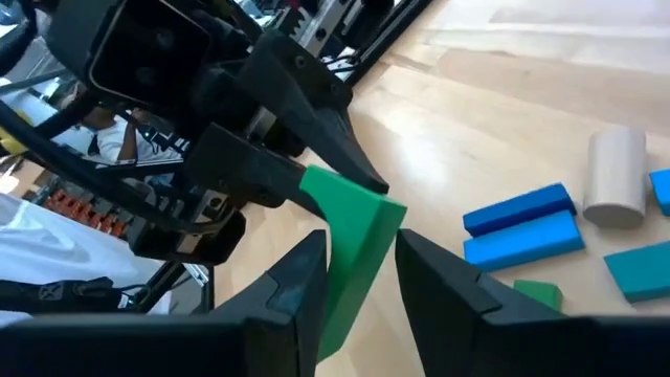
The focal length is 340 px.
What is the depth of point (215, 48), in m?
0.16
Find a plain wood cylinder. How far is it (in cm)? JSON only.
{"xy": [613, 191], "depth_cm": 20.2}
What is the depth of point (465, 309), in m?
0.07
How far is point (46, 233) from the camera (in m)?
2.07
